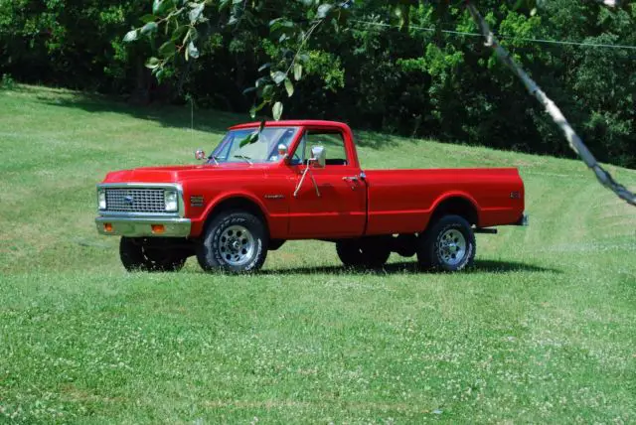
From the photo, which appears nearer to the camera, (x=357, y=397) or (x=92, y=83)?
(x=357, y=397)

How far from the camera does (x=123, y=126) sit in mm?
42750

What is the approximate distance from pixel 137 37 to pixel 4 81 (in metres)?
47.8

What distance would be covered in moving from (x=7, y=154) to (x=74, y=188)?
4.92m

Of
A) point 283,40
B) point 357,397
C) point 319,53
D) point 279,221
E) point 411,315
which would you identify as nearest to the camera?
point 283,40

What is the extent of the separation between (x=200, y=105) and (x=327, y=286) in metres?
47.9

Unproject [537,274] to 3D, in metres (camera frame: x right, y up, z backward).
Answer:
(2.98, -0.84, -15.62)

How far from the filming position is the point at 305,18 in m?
4.90

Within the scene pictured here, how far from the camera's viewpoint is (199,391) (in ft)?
25.6

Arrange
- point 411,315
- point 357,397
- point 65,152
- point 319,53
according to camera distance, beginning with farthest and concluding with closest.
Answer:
point 319,53
point 65,152
point 411,315
point 357,397

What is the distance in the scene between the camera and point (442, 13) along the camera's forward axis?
445 cm

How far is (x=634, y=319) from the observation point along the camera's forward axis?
475 inches

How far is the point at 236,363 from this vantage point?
8.65 m

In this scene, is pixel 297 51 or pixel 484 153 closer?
pixel 297 51

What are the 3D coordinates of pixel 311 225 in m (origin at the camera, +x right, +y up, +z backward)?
(-0.08, -0.17, -14.95)

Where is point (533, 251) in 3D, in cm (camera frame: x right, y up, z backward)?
(398, -73, -2128)

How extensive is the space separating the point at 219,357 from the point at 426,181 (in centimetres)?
749

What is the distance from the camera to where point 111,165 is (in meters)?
33.1

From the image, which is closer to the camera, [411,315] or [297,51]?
[297,51]

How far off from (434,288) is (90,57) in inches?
1741

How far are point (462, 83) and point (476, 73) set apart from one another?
3.02 ft

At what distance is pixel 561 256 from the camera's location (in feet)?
63.2

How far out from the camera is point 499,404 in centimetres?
789
